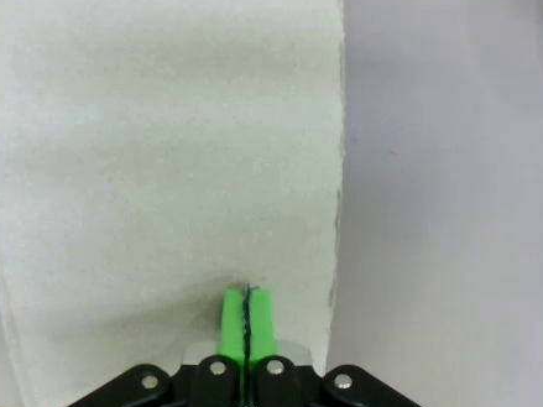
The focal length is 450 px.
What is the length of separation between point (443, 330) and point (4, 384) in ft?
0.93

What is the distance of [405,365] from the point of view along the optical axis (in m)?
0.26

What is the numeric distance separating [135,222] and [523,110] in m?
0.22

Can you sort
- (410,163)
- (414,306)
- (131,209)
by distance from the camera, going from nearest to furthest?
(131,209), (410,163), (414,306)

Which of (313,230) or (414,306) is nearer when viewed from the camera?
(313,230)

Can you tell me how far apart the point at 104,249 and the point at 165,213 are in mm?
21

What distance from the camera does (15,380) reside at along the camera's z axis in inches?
9.30

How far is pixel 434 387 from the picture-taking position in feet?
0.86

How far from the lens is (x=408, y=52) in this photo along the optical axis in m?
0.21

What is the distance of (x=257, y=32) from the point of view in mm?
116

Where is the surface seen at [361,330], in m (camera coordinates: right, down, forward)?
(0.053, 0.074, 0.246)

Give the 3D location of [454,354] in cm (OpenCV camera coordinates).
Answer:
(12.0, 9.7, 25.7)

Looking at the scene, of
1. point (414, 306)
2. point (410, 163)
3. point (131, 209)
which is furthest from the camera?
point (414, 306)

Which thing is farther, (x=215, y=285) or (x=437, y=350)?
(x=437, y=350)

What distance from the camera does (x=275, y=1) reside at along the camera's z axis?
0.12 meters

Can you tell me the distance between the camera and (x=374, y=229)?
0.23m

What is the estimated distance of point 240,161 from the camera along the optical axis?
0.408 ft

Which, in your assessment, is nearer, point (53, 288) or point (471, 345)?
point (53, 288)

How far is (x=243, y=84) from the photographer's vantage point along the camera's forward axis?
0.12 m

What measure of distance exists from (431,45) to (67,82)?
7.11 inches

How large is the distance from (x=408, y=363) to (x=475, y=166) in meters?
0.12

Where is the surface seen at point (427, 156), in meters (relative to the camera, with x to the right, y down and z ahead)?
(0.084, -0.024, 0.225)
